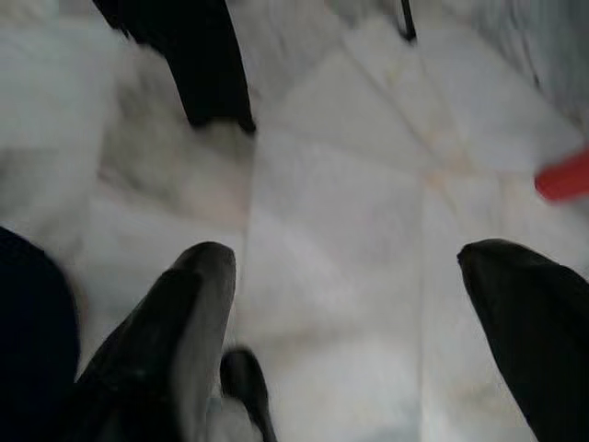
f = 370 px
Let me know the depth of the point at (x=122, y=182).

25.4 inches

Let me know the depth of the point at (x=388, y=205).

26.4 inches

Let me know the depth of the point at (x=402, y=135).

27.6 inches

